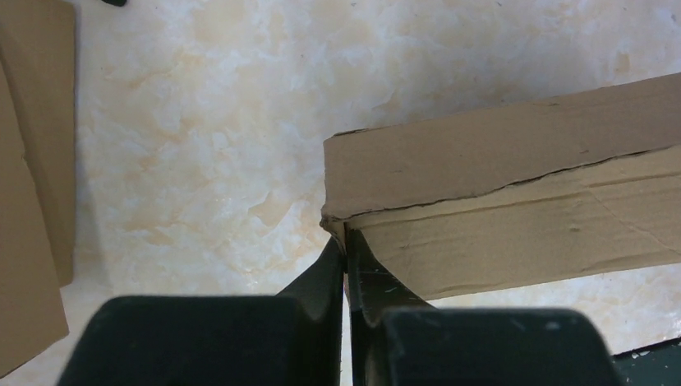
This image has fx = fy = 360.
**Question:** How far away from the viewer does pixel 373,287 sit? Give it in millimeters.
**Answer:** 88

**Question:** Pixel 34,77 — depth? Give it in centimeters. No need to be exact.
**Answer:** 29

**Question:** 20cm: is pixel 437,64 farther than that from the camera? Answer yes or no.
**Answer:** yes

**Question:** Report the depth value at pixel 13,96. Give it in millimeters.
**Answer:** 273

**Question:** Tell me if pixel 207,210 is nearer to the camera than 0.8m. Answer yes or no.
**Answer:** yes

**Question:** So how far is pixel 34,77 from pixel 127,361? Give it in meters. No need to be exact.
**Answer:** 0.36

